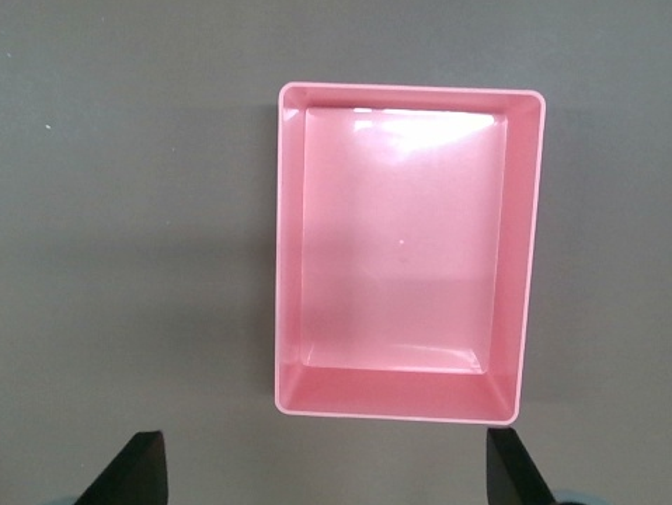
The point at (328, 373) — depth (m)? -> Approx. 0.628 m
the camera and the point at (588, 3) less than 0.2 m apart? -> No
